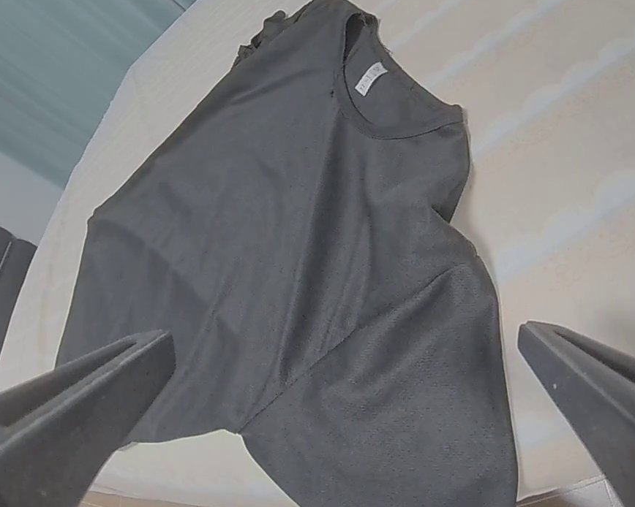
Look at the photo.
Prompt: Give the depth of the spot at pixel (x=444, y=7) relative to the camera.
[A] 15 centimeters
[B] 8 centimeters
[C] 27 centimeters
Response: C

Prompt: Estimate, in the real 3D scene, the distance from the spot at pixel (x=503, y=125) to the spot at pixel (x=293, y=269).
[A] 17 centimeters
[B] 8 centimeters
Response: A

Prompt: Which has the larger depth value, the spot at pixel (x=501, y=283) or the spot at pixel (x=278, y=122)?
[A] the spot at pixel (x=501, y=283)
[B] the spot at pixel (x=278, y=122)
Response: B

